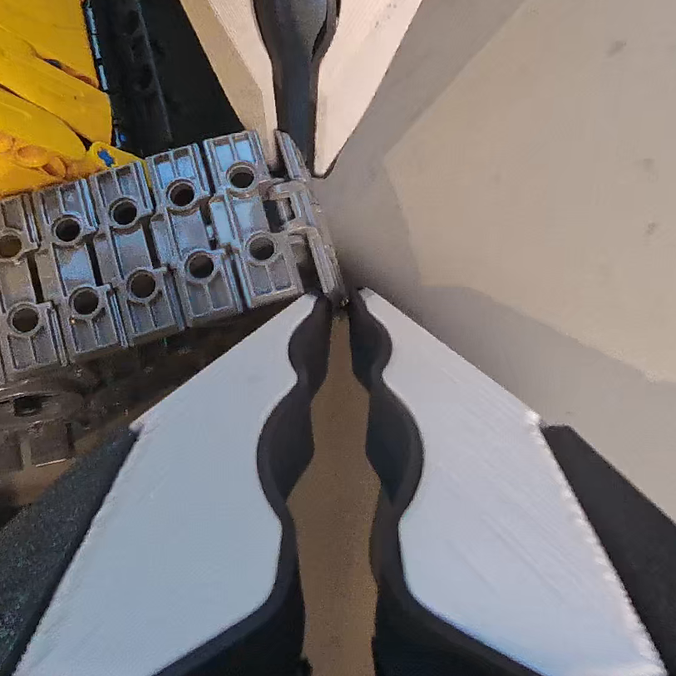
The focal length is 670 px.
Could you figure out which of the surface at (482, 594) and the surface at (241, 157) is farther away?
the surface at (241, 157)
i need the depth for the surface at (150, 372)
15.0 cm
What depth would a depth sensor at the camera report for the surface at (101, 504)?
8.2 cm
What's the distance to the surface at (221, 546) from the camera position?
7.6 cm
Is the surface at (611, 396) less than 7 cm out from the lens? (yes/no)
no
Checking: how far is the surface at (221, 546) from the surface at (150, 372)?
8.0 cm
